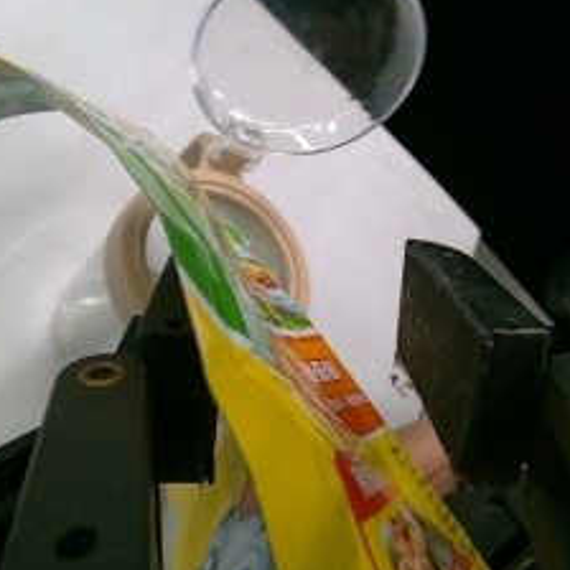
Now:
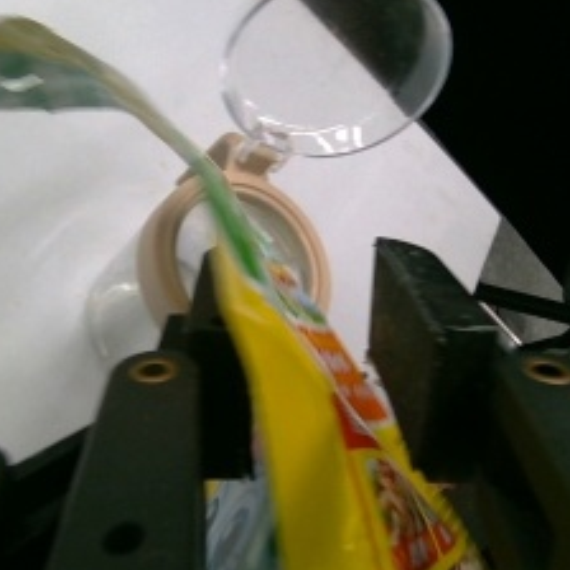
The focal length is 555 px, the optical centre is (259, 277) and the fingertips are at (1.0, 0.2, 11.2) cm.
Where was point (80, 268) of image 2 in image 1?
[48, 277]
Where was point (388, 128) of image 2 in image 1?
[365, 122]
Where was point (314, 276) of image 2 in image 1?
[292, 278]
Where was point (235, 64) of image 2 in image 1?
[203, 58]
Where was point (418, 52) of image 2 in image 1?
[393, 44]
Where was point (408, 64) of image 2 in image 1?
[382, 57]
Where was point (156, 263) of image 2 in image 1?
[126, 270]
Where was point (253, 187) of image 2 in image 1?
[227, 186]
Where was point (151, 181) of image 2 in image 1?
[123, 191]
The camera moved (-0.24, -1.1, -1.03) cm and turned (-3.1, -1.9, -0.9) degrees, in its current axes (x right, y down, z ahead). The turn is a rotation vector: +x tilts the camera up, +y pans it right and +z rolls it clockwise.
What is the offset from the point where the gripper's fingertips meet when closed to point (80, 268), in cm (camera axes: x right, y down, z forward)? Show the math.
Match in image 1: (48, 277)
Lens distortion: small
With the camera's turn undone = (48, 277) rotated by (3.1, 1.9, 0.9) degrees = (69, 244)
Shift in y = 244 - 268 = -24 px
Pixels from centre = 244 - 277 = -33 px
Depth = (focal length * move down - pixels from centre * move ahead) / shift = (555 * (-1.1) - (-33) * (-1.03)) / (-24) = (-610.5 - 33.99) / (-24) = -644.49 / (-24) = 26.9 cm
Right of the camera = (x - centre x) * depth / focal length = (80 - 259) * 26.9 / 555 = -8.7 cm
Down from the camera = (y - centre y) * depth / focal length = (268 - 277) * 26.9 / 555 = -0.4 cm
From the fingertips = (right, down, depth) - fingertips = (-8.7, -0.4, 26.9) - (1.0, 0.2, 11.2) = (-9.7, -0.6, 15.7) cm
Between the fingers? no
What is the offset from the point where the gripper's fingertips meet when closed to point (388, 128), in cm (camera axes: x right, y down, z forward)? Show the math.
Match in image 1: (365, 122)
Lens distortion: small
With the camera's turn undone = (365, 122) rotated by (3.1, 1.9, 0.9) degrees = (389, 90)
Shift in y = 90 - 128 = -38 px
Pixels from centre = 90 - 277 = -187 px
Depth = (focal length * move down - pixels from centre * move ahead) / shift = (555 * (-1.1) - (-187) * (-1.03)) / (-38) = (-610.5 - 192.61) / (-38) = -803.11 / (-38) = 21.1 cm
Right of the camera = (x - centre x) * depth / focal length = (388 - 259) * 21.1 / 555 = 4.9 cm
Down from the camera = (y - centre y) * depth / focal length = (128 - 277) * 21.1 / 555 = -5.7 cm
From the fingertips = (right, down, depth) - fingertips = (4.9, -5.7, 21.1) - (1.0, 0.2, 11.2) = (3.9, -5.9, 9.9) cm
Between the fingers? no
